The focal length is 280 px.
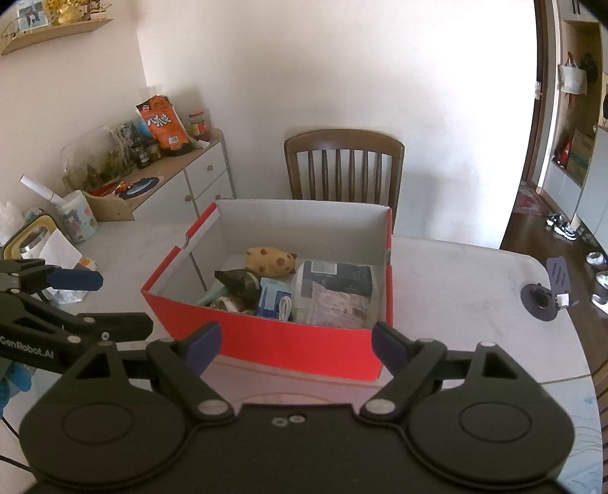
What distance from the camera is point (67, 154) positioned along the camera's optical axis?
654mm

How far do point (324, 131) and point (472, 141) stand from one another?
0.590m

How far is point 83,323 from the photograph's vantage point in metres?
0.120

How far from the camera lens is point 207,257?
0.434 metres

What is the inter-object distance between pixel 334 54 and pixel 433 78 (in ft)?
1.193

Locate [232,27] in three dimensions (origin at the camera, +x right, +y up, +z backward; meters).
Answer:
(-0.247, 0.878, -0.783)

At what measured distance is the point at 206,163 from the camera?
1.016 metres

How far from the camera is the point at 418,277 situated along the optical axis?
0.421 m

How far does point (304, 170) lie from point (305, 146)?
0.113m

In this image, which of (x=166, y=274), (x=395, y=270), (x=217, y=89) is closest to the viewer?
(x=166, y=274)

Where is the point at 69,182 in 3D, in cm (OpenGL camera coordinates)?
(-72.9, 24.5, -66.1)

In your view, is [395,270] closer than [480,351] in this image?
No

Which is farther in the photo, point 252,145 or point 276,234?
point 252,145

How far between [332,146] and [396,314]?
2.681 ft

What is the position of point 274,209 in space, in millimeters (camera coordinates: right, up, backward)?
(-35, 76, -429)

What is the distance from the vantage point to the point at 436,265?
437mm

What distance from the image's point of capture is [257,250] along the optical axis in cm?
42.7

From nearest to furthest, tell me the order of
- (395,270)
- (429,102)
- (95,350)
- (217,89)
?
(95,350) < (395,270) < (429,102) < (217,89)

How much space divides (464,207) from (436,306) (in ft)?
3.016

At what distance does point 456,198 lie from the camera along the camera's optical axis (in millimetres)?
1052

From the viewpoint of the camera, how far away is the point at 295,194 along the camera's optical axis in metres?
1.148

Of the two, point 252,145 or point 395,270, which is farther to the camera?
point 252,145

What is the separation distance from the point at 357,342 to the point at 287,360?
97 mm
